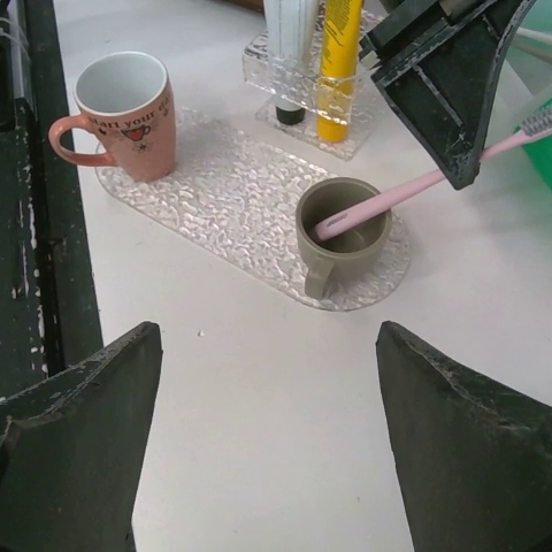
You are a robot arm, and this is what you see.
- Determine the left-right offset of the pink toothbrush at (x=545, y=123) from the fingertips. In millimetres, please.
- right by 146 millimetres
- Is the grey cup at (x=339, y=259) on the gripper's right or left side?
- right
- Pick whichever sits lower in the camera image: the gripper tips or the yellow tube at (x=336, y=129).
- the gripper tips
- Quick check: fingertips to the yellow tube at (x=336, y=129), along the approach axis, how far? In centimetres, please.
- 28.7 centimetres
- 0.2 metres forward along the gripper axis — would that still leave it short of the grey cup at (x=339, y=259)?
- no
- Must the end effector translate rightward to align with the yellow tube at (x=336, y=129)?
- yes
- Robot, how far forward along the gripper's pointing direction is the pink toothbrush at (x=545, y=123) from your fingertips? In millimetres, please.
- 146 millimetres
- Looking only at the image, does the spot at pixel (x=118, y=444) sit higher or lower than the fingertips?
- lower
